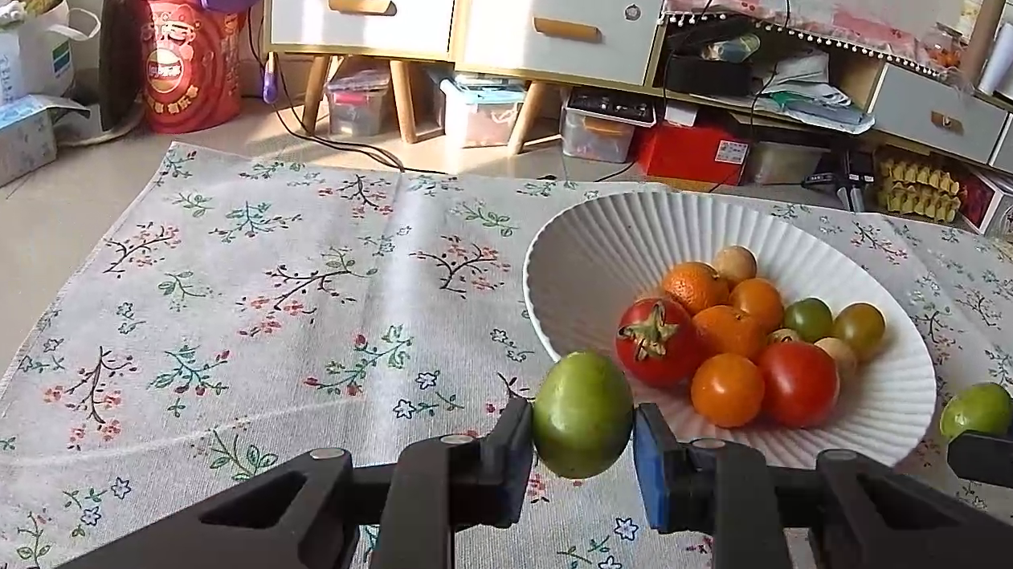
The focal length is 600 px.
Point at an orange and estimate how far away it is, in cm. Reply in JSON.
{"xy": [757, 298], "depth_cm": 29.5}
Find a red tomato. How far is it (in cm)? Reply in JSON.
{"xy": [659, 346], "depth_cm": 23.1}
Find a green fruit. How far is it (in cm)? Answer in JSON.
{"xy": [583, 408], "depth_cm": 13.6}
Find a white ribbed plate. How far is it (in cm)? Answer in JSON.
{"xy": [610, 248], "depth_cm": 31.4}
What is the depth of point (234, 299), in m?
0.26
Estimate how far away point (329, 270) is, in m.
0.29
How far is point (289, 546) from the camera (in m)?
0.06
